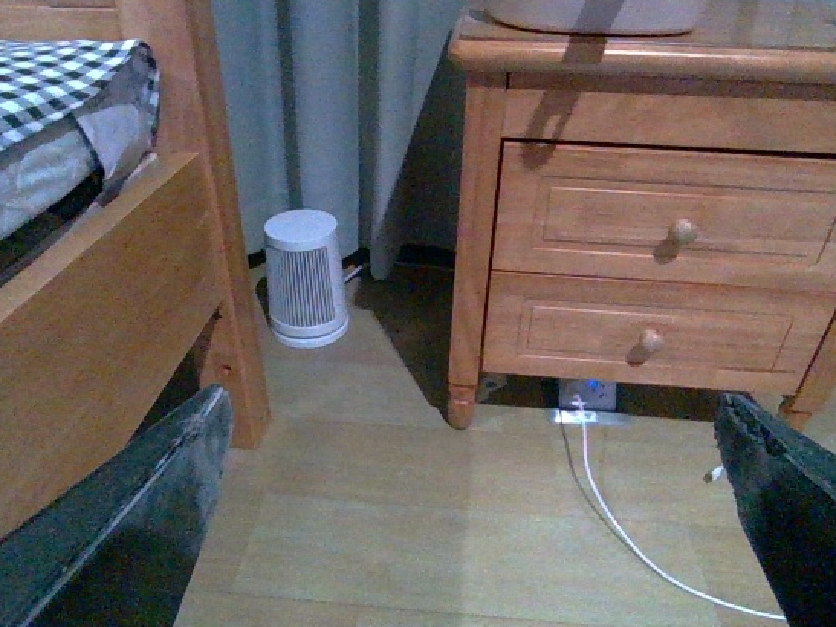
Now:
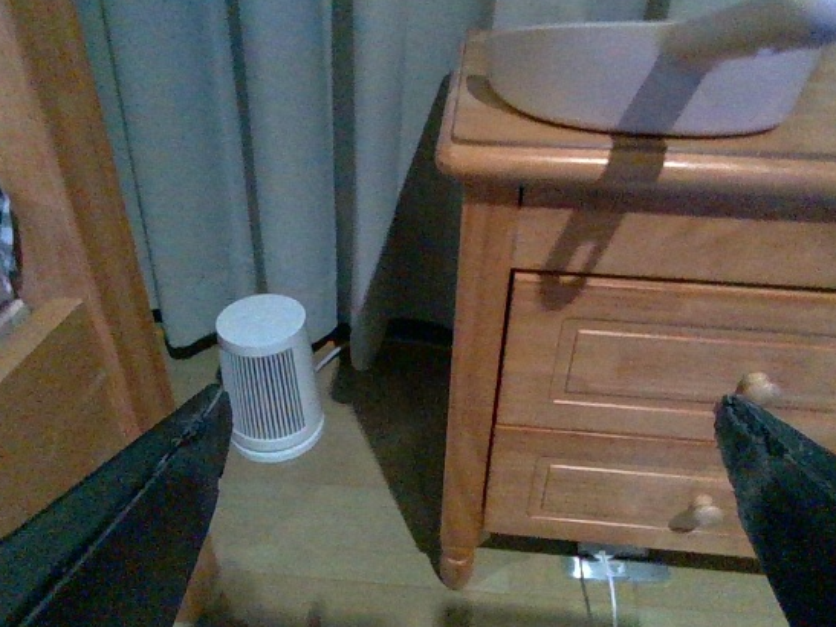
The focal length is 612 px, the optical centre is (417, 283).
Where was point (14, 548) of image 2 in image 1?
on the gripper
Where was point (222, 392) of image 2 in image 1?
on the gripper
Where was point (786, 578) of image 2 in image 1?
on the gripper
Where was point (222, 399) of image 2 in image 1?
on the gripper
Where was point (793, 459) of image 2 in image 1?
on the gripper
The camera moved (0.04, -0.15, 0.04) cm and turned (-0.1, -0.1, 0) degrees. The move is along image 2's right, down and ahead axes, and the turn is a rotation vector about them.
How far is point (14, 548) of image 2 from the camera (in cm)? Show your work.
In image 1: it moves with the camera, so can't triangulate
Estimated depth ~ 6.6 cm
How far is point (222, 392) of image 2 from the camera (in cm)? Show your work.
In image 1: it moves with the camera, so can't triangulate
Estimated depth ~ 9.9 cm
